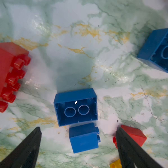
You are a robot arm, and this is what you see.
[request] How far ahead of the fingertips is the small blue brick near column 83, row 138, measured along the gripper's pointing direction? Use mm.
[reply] 22 millimetres
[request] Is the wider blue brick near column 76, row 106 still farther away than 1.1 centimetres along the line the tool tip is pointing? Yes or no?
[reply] yes
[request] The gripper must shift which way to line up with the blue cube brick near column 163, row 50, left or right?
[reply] right
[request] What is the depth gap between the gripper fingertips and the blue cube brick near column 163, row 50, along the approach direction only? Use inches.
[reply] 1.4 inches
